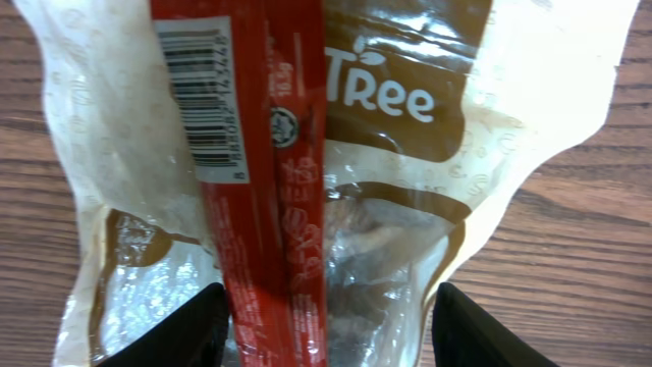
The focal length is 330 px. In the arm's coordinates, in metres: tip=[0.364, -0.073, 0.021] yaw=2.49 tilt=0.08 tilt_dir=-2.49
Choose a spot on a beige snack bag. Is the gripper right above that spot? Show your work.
Beige snack bag: pixel (472, 81)
Going straight down, the gripper lands at: (323, 300)
Error right in the picture ≈ 0.042 m
Error up in the picture ≈ 0.060 m
Picture right, in the arm's axes = (cos(yaw), sin(yaw)) = (cos(2.49), sin(2.49)) = (-0.795, 0.606)
Picture up, in the arm's axes = (-sin(yaw), cos(yaw)) = (-0.606, -0.795)
Move = error right × picture right + error up × picture up = 0.042 × (-0.795, 0.606) + 0.060 × (-0.606, -0.795) = (-0.070, -0.022) m
New position = tip + move = (0.364, -0.073) + (-0.070, -0.022) = (0.294, -0.095) m
Distance to move = √((-0.070)² + (-0.022)²) = 0.073 m
Lined up (within 0.02 m)? 0.073 ≥ 0.02, so no
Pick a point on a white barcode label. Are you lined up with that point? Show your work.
White barcode label: pixel (196, 39)
Going straight down, the gripper lands at: (323, 300)
Error right in the picture ≈ -0.027 m
Error up in the picture ≈ 0.069 m
Picture right, in the arm's axes = (cos(yaw), sin(yaw)) = (cos(2.49), sin(2.49)) = (-0.795, 0.606)
Picture up, in the arm's axes = (-sin(yaw), cos(yaw)) = (-0.606, -0.795)
Move = error right × picture right + error up × picture up = -0.027 × (-0.795, 0.606) + 0.069 × (-0.606, -0.795) = (-0.020, -0.071) m
New position = tip + move = (0.364, -0.073) + (-0.020, -0.071) = (0.344, -0.144) m
Distance to move = √((-0.020)² + (-0.071)²) = 0.074 m
Lined up (within 0.02 m)? 0.074 ≥ 0.02, so no
